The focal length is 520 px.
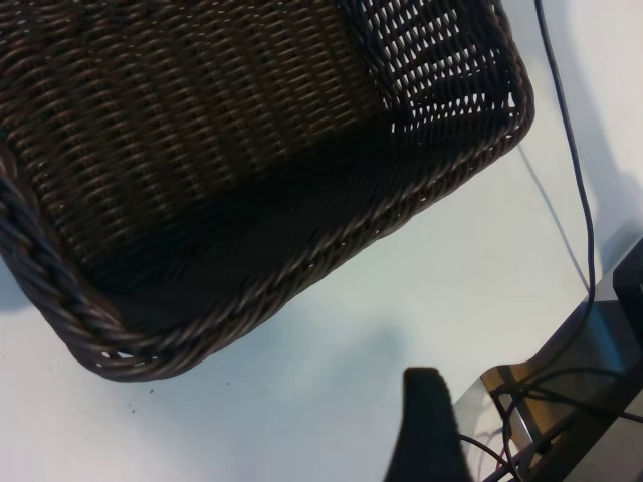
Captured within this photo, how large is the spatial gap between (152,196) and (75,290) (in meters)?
0.063

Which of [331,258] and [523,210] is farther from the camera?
[523,210]

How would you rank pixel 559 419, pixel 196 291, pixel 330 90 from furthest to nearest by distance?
1. pixel 559 419
2. pixel 330 90
3. pixel 196 291

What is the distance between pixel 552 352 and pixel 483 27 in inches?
8.37

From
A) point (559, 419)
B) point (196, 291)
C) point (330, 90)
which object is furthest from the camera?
point (559, 419)

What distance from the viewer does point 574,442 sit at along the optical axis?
30.1 centimetres

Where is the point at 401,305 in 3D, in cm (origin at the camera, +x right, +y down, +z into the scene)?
(3.6, 3.9, 25.8)

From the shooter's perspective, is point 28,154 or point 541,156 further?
point 541,156

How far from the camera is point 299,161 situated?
8.80 inches

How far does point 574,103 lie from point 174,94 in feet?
0.915

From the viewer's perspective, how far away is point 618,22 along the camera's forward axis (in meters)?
0.402

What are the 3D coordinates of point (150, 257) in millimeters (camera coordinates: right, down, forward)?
(-63, 11, 186)

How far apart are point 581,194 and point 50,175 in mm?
314

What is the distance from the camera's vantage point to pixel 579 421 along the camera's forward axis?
1.041ft

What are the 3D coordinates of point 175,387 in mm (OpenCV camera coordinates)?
(-56, 58, 191)

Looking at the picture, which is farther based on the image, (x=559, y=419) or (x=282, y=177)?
(x=559, y=419)

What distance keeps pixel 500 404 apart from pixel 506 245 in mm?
90

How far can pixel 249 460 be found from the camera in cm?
20.5

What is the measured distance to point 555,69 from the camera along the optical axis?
0.343 m

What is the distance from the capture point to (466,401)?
279mm

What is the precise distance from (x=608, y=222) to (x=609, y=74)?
0.364ft

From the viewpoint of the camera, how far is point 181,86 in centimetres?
19.8

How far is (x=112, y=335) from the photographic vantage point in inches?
5.29
